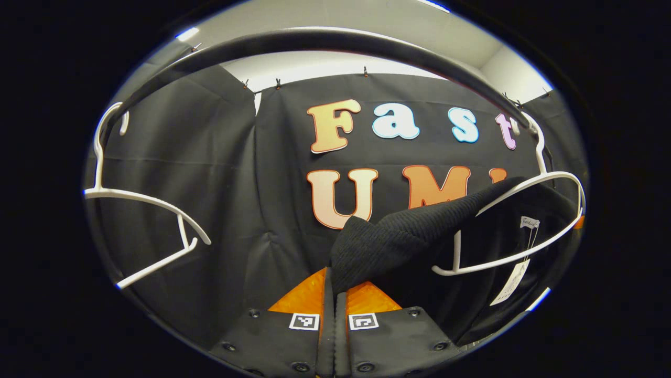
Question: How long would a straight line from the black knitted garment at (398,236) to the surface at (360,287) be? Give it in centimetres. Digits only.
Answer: 5.4

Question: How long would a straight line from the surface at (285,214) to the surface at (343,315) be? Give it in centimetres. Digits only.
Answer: 82.2

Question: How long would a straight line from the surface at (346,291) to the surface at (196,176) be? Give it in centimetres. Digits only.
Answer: 69.4

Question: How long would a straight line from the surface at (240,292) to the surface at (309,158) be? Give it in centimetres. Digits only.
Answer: 84.6

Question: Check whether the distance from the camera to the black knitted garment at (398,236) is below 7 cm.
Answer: no

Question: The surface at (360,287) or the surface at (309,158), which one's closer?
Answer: surface at (360,287)

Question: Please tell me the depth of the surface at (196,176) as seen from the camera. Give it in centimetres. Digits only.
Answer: 49.1

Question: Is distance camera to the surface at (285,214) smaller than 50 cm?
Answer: no

